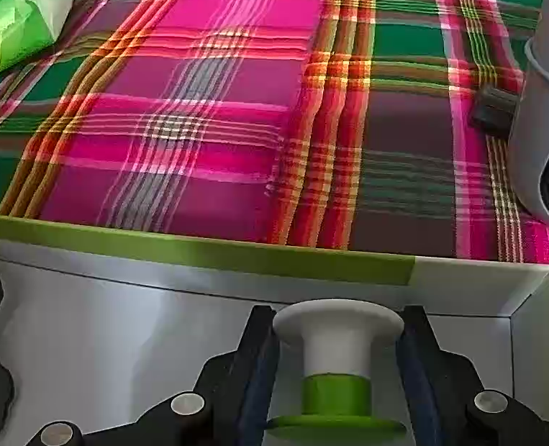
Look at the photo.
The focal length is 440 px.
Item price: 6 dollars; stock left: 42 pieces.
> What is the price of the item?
The item's price is 6 dollars.
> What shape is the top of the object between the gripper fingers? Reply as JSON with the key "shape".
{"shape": "round"}
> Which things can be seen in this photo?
spool-like object, gripper fingers, box, plaid cloth, grey object, green-and-white item
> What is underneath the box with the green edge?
a plaid cloth
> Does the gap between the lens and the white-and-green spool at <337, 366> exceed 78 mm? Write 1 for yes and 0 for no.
1
